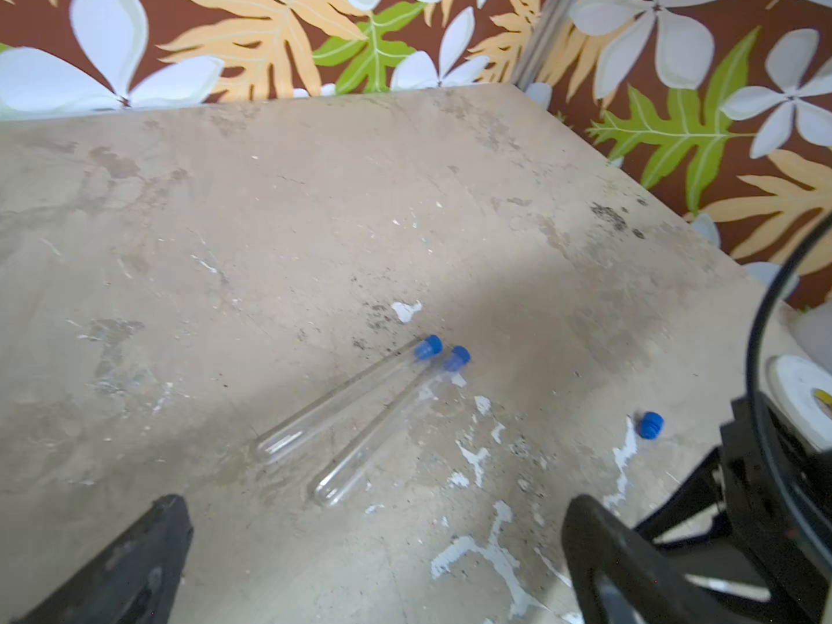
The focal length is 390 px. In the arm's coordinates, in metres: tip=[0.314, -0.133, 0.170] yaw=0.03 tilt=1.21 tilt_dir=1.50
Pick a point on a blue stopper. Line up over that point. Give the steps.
Blue stopper: pixel (652, 422)
Spot straight below the gripper: (303, 602)
Error right in the image ≈ 0.284 m
Error up in the image ≈ 0.122 m
Image right, in the arm's axes = (cos(yaw), sin(yaw)) = (cos(0.03), sin(0.03)) = (1.000, 0.030)
Image up, in the arm's axes = (-sin(yaw), cos(yaw)) = (-0.030, 1.000)
Move = error right · image right + error up · image up = 0.284 · (1.000, 0.030) + 0.122 · (-0.030, 1.000) = (0.280, 0.131) m
Target = tip + move = (0.314, -0.133) + (0.280, 0.131) = (0.594, -0.002) m
Distance to move = √(0.280² + 0.131²) = 0.309 m
Already lined up (within 0.02 m)? 0.309 ≥ 0.02, so no
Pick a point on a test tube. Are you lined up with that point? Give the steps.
Test tube: pixel (320, 412)
Spot straight below the gripper: (303, 602)
Error right in the image ≈ -0.001 m
Error up in the image ≈ 0.100 m
Image right, in the arm's axes = (cos(yaw), sin(yaw)) = (cos(0.03), sin(0.03)) = (1.000, 0.030)
Image up, in the arm's axes = (-sin(yaw), cos(yaw)) = (-0.030, 1.000)
Move = error right · image right + error up · image up = -0.001 · (1.000, 0.030) + 0.100 · (-0.030, 1.000) = (-0.004, 0.100) m
Target = tip + move = (0.314, -0.133) + (-0.004, 0.100) = (0.310, -0.033) m
Distance to move = √((-0.004)² + 0.100²) = 0.100 m
Lined up (within 0.02 m)? 0.100 ≥ 0.02, so no
